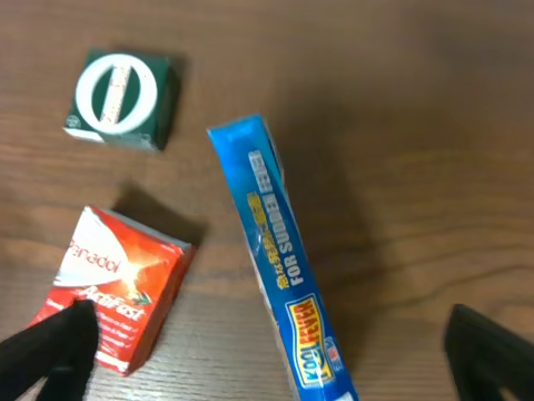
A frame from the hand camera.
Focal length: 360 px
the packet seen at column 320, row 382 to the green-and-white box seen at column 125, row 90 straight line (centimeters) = 21.5
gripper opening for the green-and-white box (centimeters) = 6.6
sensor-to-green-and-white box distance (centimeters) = 24.6
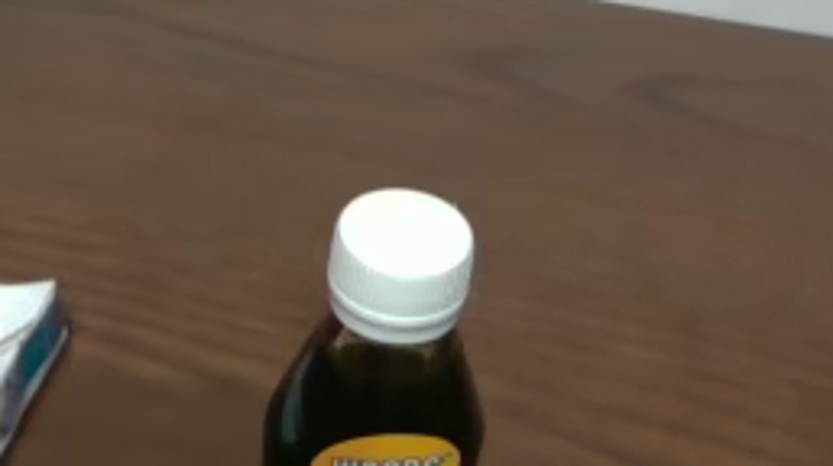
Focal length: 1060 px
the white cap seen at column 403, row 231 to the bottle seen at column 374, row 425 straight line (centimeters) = 4.5
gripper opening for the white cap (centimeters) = 2.9
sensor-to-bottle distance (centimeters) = 23.2
